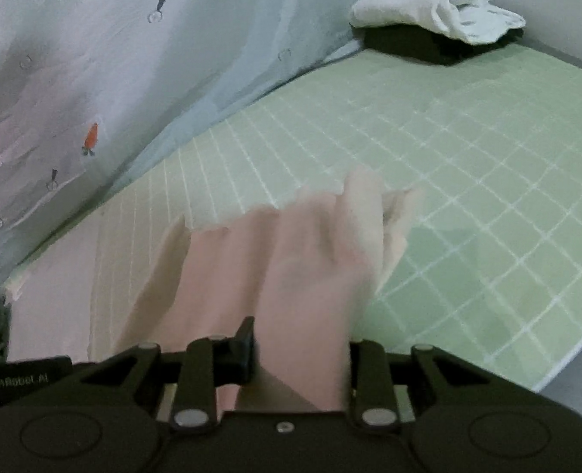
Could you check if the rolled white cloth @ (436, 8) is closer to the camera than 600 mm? Yes
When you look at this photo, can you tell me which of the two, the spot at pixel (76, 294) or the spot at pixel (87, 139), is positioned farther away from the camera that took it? spot at pixel (87, 139)
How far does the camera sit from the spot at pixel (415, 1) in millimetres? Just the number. 410
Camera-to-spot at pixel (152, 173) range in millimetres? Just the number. 583
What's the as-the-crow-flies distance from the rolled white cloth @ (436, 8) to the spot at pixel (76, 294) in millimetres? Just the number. 739
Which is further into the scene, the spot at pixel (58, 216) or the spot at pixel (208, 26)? spot at pixel (58, 216)
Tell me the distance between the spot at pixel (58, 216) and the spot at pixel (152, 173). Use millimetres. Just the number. 249
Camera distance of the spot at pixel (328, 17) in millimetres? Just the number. 564
